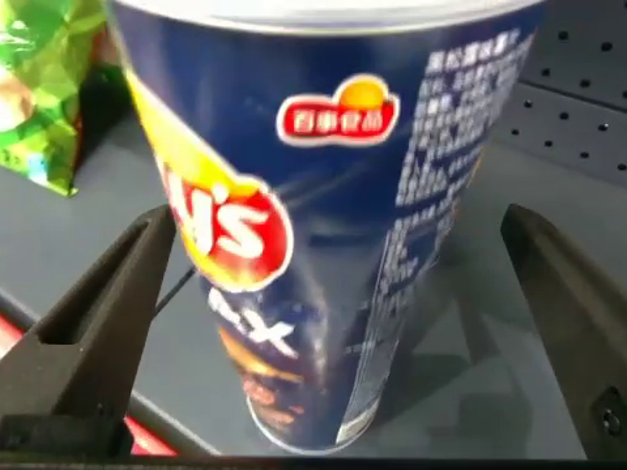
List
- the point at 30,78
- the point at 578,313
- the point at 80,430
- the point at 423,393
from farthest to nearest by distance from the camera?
the point at 30,78 → the point at 423,393 → the point at 578,313 → the point at 80,430

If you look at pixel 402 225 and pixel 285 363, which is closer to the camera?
pixel 402 225

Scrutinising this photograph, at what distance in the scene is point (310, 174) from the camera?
6.0 cm

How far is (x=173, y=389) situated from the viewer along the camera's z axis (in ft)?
0.739

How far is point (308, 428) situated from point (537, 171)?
0.250 meters

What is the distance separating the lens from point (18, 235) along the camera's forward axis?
28.6cm

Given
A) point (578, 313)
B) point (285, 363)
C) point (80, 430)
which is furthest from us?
point (285, 363)

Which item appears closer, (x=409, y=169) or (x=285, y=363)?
(x=409, y=169)

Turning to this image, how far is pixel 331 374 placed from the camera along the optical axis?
11.8cm

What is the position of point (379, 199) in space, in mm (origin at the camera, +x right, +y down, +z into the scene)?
(10, -6, 67)

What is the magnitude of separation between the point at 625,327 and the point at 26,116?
0.340m

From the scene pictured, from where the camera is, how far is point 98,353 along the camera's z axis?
7.7cm

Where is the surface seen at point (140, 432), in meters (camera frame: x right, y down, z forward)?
(-0.087, 0.100, 0.210)

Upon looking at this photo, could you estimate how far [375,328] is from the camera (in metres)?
0.104

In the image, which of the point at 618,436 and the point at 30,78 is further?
the point at 30,78

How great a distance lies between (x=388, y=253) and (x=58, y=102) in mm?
306

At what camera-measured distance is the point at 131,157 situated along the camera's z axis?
1.107ft

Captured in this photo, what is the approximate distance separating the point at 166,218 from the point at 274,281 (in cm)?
5.0

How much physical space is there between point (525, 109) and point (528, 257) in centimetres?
24.0

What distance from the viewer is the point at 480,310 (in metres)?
0.241

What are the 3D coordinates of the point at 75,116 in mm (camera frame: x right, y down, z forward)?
(-178, -89, 310)

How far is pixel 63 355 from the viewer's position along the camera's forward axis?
72 mm

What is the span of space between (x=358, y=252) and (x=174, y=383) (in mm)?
190
